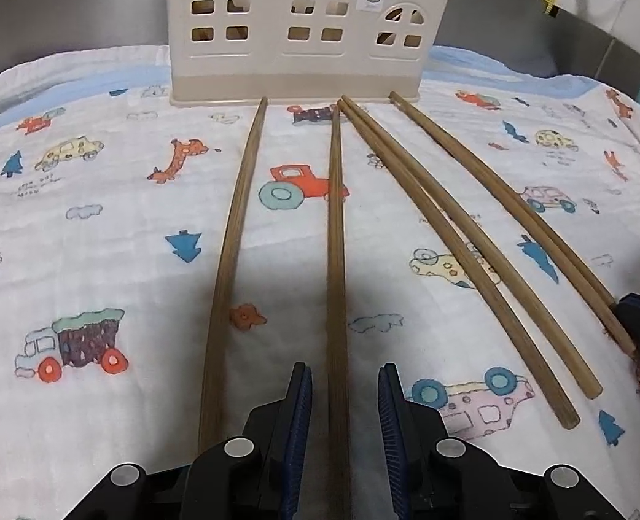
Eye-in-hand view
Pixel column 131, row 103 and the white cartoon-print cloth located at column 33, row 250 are 5.6 inches apart.
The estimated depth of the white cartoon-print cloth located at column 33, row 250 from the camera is 5.8 inches.
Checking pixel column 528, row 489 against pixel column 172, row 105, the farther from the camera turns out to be pixel column 172, row 105.
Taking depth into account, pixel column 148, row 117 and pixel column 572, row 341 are 11.1 inches apart.
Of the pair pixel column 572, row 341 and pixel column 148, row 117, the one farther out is pixel column 148, row 117.
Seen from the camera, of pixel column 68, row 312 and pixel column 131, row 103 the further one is pixel column 131, row 103.
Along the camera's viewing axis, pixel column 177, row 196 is 7.0 inches out.
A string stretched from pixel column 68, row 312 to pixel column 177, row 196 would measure 3.1 inches.
